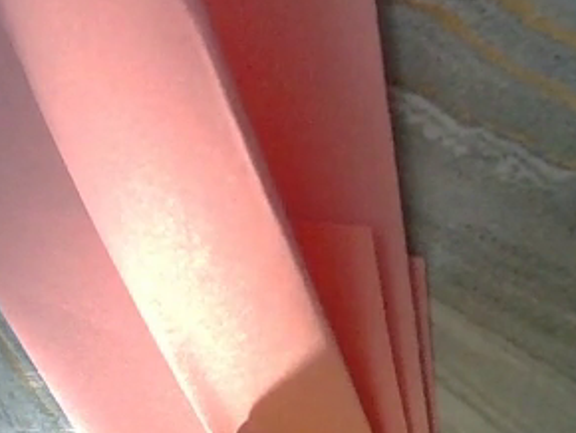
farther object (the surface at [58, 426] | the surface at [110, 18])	the surface at [58, 426]
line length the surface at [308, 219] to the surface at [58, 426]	3 inches
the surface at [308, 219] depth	3 inches
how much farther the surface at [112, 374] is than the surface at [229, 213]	1 inch
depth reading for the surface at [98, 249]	4 inches
